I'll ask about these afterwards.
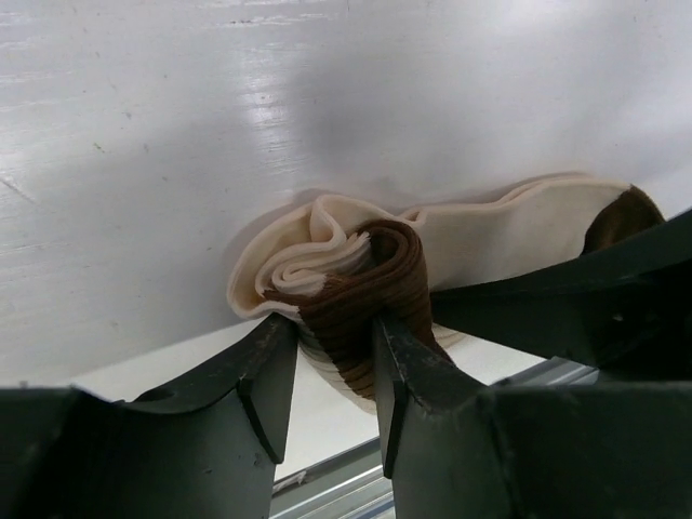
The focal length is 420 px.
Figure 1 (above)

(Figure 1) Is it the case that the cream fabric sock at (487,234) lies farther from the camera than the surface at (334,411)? No
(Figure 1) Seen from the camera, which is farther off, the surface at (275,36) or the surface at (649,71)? The surface at (649,71)
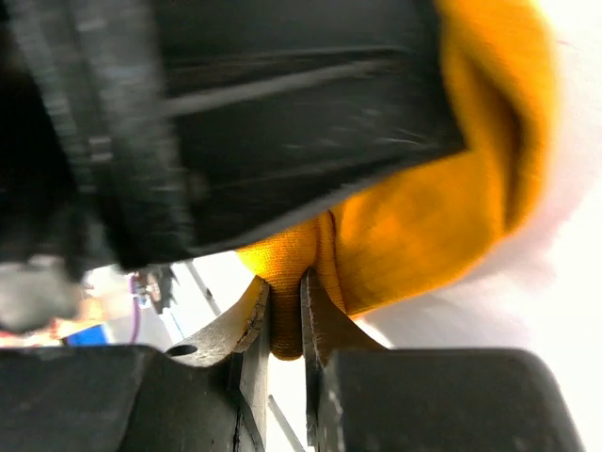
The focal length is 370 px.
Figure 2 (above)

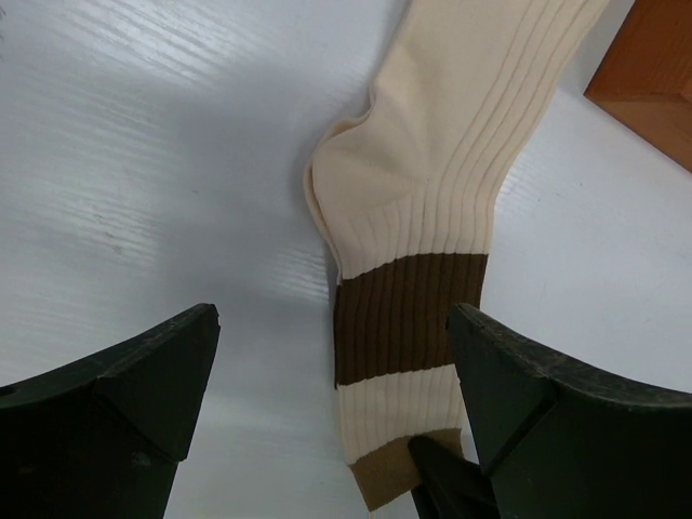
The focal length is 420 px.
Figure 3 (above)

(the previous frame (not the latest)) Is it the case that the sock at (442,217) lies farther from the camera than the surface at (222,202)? Yes
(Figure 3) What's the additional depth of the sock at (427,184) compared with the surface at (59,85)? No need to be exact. 2 inches
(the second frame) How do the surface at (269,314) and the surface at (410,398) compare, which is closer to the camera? The surface at (410,398)
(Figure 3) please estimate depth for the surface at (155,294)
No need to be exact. 7 inches
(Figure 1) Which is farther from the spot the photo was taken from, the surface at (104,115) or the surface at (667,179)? The surface at (667,179)
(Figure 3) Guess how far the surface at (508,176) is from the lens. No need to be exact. 8 inches
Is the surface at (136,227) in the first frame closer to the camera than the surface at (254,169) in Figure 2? No
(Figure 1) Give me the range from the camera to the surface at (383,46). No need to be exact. 5 inches
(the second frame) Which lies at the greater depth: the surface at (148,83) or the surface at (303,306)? The surface at (303,306)
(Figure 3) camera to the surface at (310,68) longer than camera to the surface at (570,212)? No
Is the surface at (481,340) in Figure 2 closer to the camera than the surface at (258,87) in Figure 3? Yes
